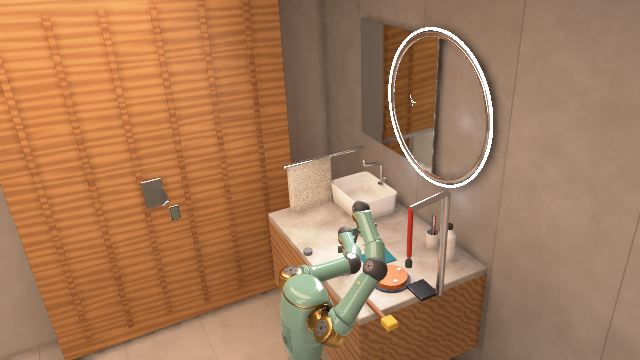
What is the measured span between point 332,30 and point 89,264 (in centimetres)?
206.7

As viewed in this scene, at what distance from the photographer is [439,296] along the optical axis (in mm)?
2423

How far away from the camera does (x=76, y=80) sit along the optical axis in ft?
8.657

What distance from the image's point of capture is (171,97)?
2884 millimetres

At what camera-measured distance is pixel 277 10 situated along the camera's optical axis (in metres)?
2.982

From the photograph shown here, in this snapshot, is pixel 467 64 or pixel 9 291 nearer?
pixel 467 64

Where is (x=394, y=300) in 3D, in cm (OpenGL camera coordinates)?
(33.5, -54.2, -232.4)

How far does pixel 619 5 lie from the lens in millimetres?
1616

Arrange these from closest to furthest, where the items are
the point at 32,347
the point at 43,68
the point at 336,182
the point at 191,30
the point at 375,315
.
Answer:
the point at 375,315, the point at 43,68, the point at 191,30, the point at 336,182, the point at 32,347

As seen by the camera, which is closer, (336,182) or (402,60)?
(402,60)

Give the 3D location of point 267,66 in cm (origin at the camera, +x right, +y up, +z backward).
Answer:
(-31.4, 67.8, -308.7)

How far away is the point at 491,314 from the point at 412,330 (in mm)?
444

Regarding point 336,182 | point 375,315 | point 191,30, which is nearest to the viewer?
point 375,315

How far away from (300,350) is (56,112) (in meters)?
1.773

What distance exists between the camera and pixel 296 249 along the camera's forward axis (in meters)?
2.754

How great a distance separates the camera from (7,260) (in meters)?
3.075

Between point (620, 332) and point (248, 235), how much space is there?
2.255m

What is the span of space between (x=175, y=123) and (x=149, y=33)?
0.511m

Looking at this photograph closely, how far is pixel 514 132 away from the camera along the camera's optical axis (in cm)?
213.8

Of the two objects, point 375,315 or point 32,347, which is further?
point 32,347

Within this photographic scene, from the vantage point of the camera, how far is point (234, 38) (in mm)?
2930

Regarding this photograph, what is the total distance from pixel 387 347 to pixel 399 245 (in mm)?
545

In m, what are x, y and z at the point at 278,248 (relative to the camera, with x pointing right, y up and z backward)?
(-0.245, -0.404, -3.049)
